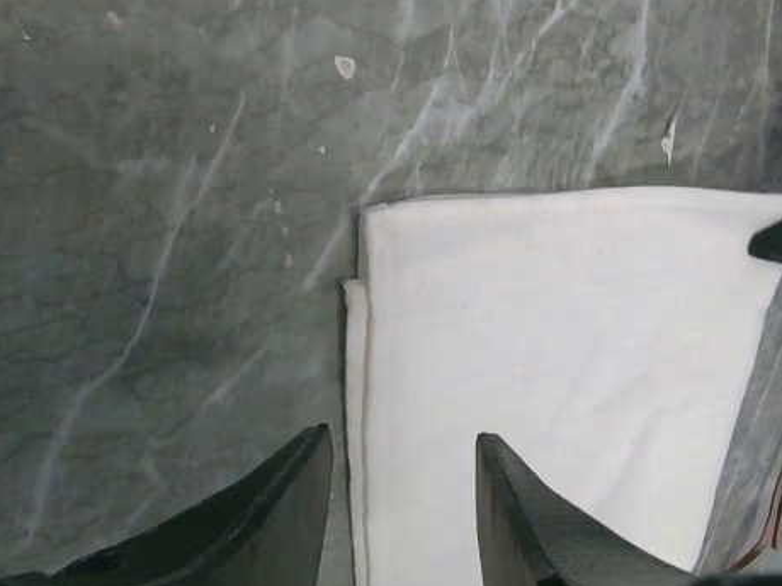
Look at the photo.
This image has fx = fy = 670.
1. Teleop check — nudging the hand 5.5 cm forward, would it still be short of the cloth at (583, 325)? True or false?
True
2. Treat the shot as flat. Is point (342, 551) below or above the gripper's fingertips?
Below
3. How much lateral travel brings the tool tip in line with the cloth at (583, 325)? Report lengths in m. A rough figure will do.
Right by 0.07 m
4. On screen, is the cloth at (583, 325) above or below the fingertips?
Above
